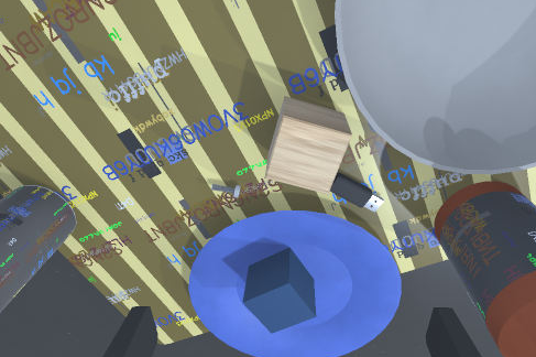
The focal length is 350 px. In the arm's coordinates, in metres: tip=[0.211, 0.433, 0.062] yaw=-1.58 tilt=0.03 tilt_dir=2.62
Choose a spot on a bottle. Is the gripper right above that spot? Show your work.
Bottle: pixel (510, 271)
Spot straight below the gripper: (292, 159)
Error right in the picture ~ 0.122 m
Error up in the picture ~ -0.049 m
Picture right, in the arm's axes = (cos(yaw), sin(yaw)) = (cos(-1.58), sin(-1.58)) = (-0.009, -1.000)
Picture up, in the arm's axes = (-sin(yaw), cos(yaw)) = (1.000, -0.009)
Move = error right * picture right + error up * picture up = 0.122 * (-0.009, -1.000) + (-0.049) * (1.000, -0.009) = (-0.050, -0.122) m
Goal = tip + move = (0.211, 0.433) + (-0.050, -0.122) = (0.161, 0.311) m
Distance to move = sqrt((-0.050)**2 + (-0.122)**2) = 0.132 m
Lined up (within 0.02 m)? 0.132 >= 0.02, so no
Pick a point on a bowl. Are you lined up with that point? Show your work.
Bowl: pixel (458, 73)
Spot straight below the gripper: (292, 159)
Error right in the picture ~ 0.104 m
Error up in the picture ~ 0.041 m
Picture right, in the arm's axes = (cos(yaw), sin(yaw)) = (cos(-1.58), sin(-1.58)) = (-0.009, -1.000)
Picture up, in the arm's axes = (-sin(yaw), cos(yaw)) = (1.000, -0.009)
Move = error right * picture right + error up * picture up = 0.104 * (-0.009, -1.000) + 0.041 * (1.000, -0.009) = (0.040, -0.104) m
Goal = tip + move = (0.211, 0.433) + (0.040, -0.104) = (0.251, 0.329) m
Distance to move = sqrt(0.040**2 + (-0.104)**2) = 0.111 m
Lined up (within 0.02 m)? 0.111 >= 0.02, so no
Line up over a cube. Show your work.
Cube: pixel (307, 145)
Spot straight below the gripper: (292, 159)
Error right in the picture ~ 0.009 m
Error up in the picture ~ 0.009 m
Picture right, in the arm's axes = (cos(yaw), sin(yaw)) = (cos(-1.58), sin(-1.58)) = (-0.009, -1.000)
Picture up, in the arm's axes = (-sin(yaw), cos(yaw)) = (1.000, -0.009)
Move = error right * picture right + error up * picture up = 0.009 * (-0.009, -1.000) + 0.009 * (1.000, -0.009) = (0.009, -0.009) m
Goal = tip + move = (0.211, 0.433) + (0.009, -0.009) = (0.220, 0.424) m
Distance to move = sqrt(0.009**2 + (-0.009)**2) = 0.013 m
Already lined up (within 0.02 m)? 0.013 < 0.02, so yes
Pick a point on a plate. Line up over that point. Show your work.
Plate: pixel (335, 269)
Spot straight below the gripper: (292, 159)
Error right in the picture ~ 0.036 m
Error up in the picture ~ -0.124 m
Picture right, in the arm's axes = (cos(yaw), sin(yaw)) = (cos(-1.58), sin(-1.58)) = (-0.009, -1.000)
Picture up, in the arm's axes = (-sin(yaw), cos(yaw)) = (1.000, -0.009)
Move = error right * picture right + error up * picture up = 0.036 * (-0.009, -1.000) + (-0.124) * (1.000, -0.009) = (-0.124, -0.035) m
Goal = tip + move = (0.211, 0.433) + (-0.124, -0.035) = (0.087, 0.398) m
Distance to move = sqrt((-0.124)**2 + (-0.035)**2) = 0.129 m
Already lined up (within 0.02 m)? 0.129 >= 0.02, so no
